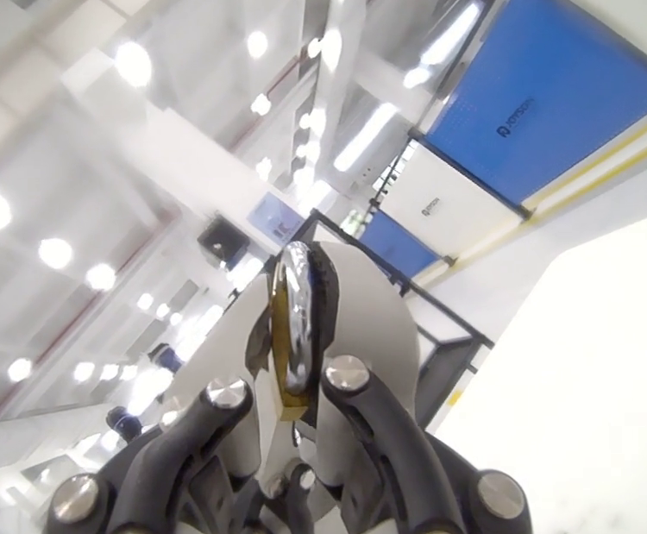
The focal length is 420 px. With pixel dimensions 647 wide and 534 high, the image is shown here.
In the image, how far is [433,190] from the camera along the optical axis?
372.7cm

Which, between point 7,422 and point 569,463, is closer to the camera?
point 569,463

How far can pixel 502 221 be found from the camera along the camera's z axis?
353.5 centimetres

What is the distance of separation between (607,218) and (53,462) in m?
6.481

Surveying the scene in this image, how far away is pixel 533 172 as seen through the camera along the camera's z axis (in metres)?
3.079

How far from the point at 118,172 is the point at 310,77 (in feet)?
9.334

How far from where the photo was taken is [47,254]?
12.224 ft

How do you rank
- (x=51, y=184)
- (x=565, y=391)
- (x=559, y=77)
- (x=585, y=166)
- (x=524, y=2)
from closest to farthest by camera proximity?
1. (x=565, y=391)
2. (x=524, y=2)
3. (x=559, y=77)
4. (x=585, y=166)
5. (x=51, y=184)

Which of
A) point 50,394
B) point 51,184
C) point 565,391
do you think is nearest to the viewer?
point 565,391

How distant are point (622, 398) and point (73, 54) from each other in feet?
10.078

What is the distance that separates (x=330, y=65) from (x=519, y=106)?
303.6 cm

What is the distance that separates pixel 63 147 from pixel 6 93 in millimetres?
853

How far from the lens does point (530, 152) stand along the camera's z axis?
293.3cm

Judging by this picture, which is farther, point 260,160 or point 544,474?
point 260,160

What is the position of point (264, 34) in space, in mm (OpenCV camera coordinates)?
(-611, -2393, 4299)

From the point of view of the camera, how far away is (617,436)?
33.2cm

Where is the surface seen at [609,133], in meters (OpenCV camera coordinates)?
(1.675, -0.784, 2.481)

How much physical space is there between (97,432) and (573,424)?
6718mm

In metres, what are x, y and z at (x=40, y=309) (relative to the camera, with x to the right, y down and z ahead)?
(-2.933, 0.433, 4.095)

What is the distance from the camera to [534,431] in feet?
1.420

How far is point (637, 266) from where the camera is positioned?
47.8cm

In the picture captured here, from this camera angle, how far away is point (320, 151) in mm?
6053
